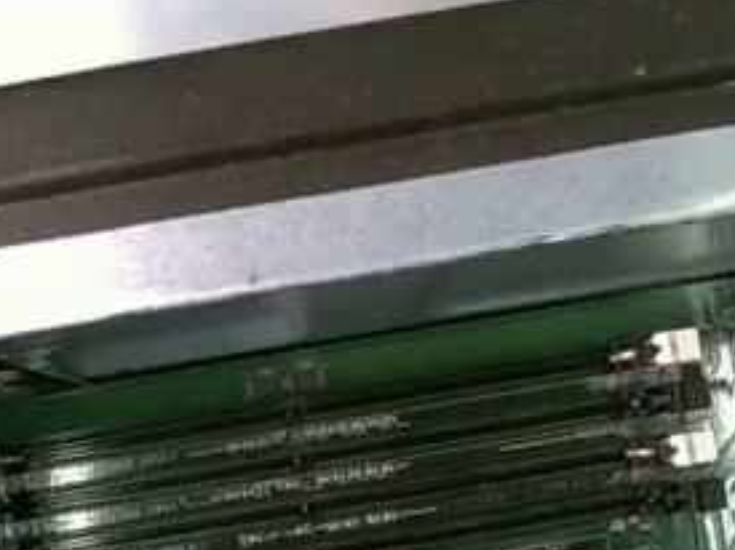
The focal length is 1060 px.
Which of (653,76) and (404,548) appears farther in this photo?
(404,548)

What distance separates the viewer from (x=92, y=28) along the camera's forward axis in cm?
25.8

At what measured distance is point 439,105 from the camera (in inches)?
3.19

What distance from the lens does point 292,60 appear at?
0.266ft

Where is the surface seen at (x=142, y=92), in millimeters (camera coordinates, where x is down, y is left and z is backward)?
(-13, 17, -80)

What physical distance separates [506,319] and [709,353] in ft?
0.148

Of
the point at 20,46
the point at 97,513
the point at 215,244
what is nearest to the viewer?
the point at 215,244

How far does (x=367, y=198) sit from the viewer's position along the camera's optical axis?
0.081 metres

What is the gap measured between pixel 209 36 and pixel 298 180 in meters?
0.186

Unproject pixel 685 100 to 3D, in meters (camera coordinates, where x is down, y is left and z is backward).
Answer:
(-0.013, -0.024, -0.083)

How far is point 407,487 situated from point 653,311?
0.214ft

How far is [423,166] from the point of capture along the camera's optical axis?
0.268ft

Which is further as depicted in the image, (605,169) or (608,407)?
(608,407)

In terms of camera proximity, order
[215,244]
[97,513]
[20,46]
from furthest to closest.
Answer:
[20,46]
[97,513]
[215,244]

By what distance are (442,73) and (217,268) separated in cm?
2.2

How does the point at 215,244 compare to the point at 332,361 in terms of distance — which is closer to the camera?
the point at 215,244

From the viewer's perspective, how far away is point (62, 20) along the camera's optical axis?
258 millimetres

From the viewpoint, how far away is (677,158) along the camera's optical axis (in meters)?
0.083

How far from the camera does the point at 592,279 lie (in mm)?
210

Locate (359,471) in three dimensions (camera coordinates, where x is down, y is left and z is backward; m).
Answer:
(0.042, 0.002, -0.223)

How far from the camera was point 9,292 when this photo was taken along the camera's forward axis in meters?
0.080

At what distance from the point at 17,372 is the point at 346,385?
6.8cm
